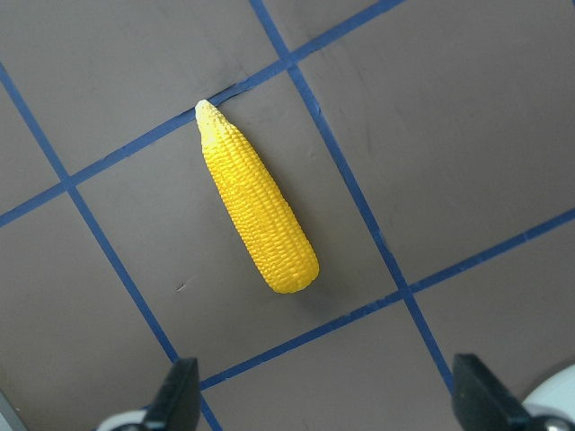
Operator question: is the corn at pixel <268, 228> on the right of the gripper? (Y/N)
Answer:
N
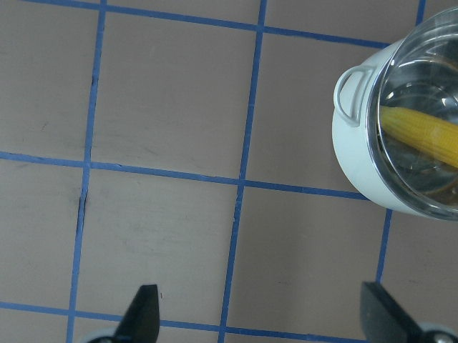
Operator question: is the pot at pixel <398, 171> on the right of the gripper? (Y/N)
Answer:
Y
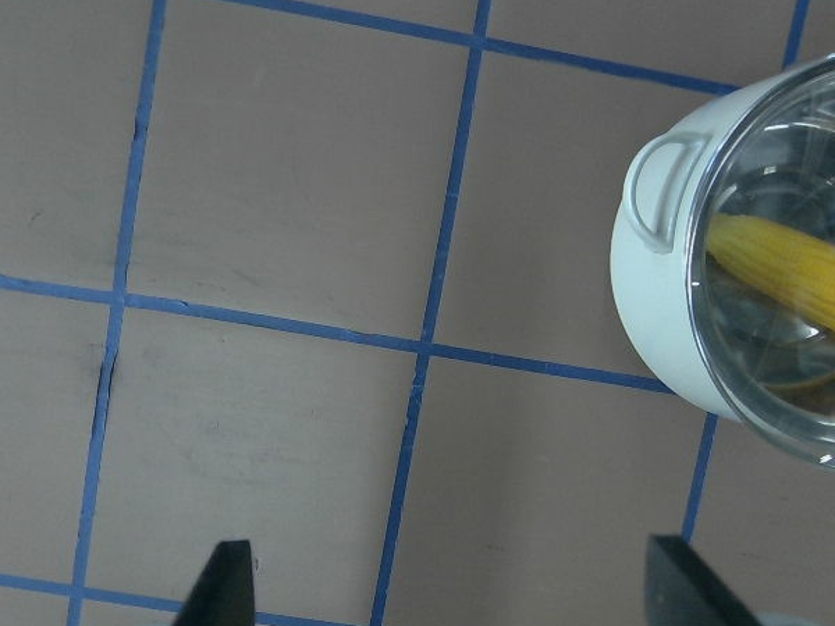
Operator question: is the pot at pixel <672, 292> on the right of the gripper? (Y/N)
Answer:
Y
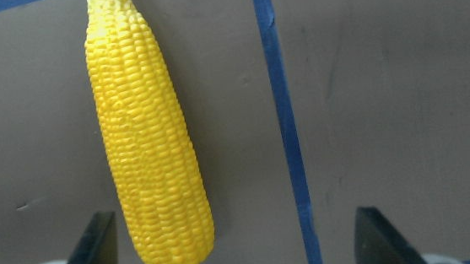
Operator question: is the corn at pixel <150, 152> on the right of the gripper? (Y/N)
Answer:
N
